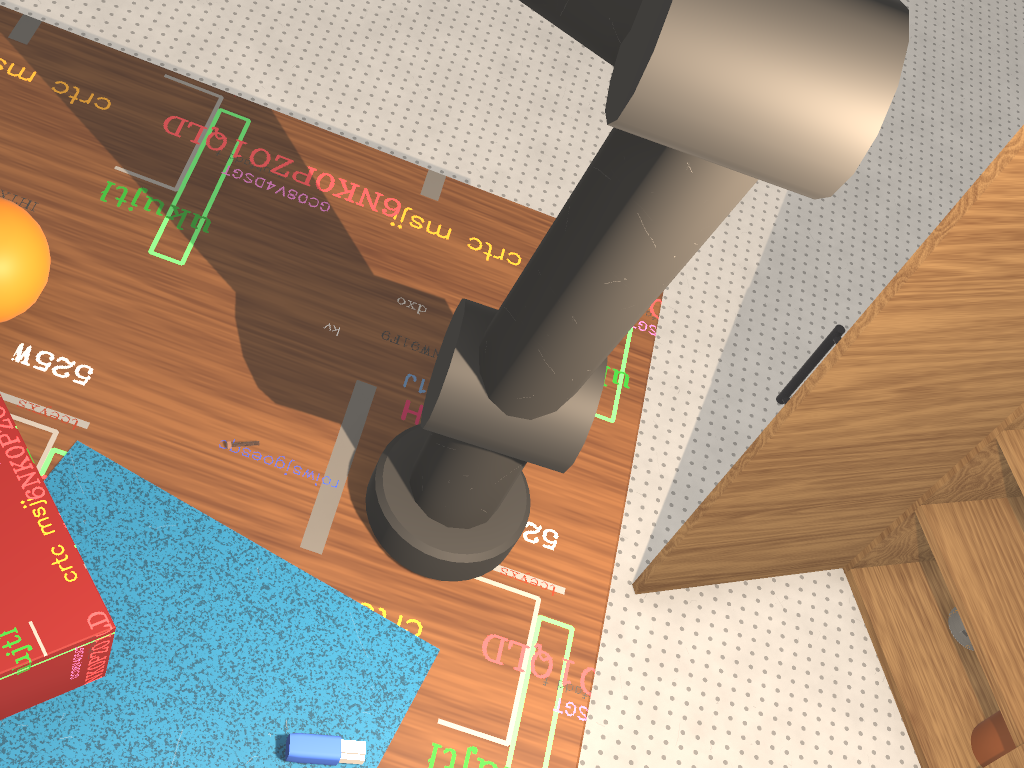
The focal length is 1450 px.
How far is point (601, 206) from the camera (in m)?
0.622
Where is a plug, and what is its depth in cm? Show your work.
Location: (323, 749)
Edge pixels: (286, 746), (365, 753)
Size in the image = √((365 − 286)² + (753 − 746)²) = 79 px
Actual size ≈ 4.7 cm
Depth = focal length × actual size ÷ size in the image = 1450 × 4.7 ÷ 79 = 86.3 cm
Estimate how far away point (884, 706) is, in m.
1.841
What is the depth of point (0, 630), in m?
0.760
